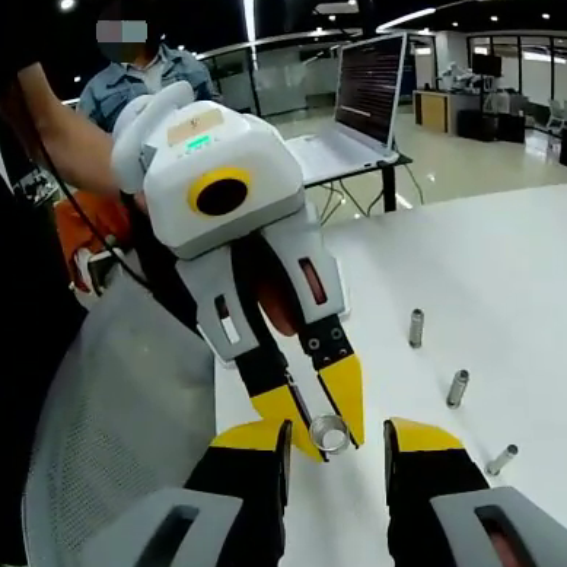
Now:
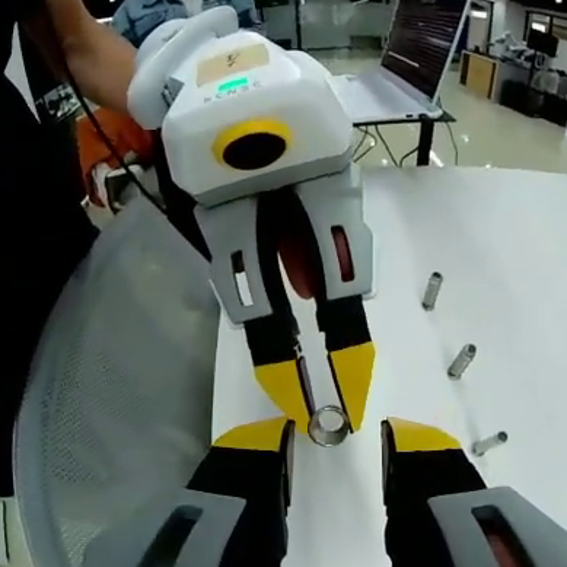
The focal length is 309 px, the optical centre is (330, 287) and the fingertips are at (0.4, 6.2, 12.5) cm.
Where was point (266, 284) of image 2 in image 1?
[249, 321]
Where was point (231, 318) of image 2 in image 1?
[222, 357]
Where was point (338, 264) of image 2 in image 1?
[311, 291]
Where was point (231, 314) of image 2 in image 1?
[221, 353]
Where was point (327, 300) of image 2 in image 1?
[306, 324]
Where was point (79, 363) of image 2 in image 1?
[81, 440]
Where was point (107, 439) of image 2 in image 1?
[115, 507]
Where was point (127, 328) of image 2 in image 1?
[125, 406]
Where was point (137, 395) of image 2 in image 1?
[142, 469]
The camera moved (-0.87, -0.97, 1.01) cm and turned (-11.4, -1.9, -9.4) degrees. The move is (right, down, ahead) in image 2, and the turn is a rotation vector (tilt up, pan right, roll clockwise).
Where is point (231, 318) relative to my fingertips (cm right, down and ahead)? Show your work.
In image 1: (222, 357)
Lens distortion: too large to triangulate
Estimated depth ≈ 13.9 cm
Right of the camera ≈ -4.7 cm
Down from the camera ≈ 1.4 cm
From the fingertips = (right, down, depth) - fingertips = (-4.7, 1.4, 13.9) - (0.4, 6.2, 12.5) = (-5.1, -4.8, 1.4) cm
If I closed now, would that point be between the fingertips? no
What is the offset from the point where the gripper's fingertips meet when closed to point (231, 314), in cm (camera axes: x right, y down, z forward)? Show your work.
In image 1: (221, 353)
Lens distortion: too large to triangulate
Estimated depth ≈ 13.9 cm
Right of the camera ≈ -4.7 cm
Down from the camera ≈ 1.2 cm
From the fingertips = (right, down, depth) - fingertips = (-4.7, 1.2, 13.9) - (0.4, 6.2, 12.5) = (-5.1, -5.0, 1.4) cm
If I closed now, would that point be between the fingertips? no
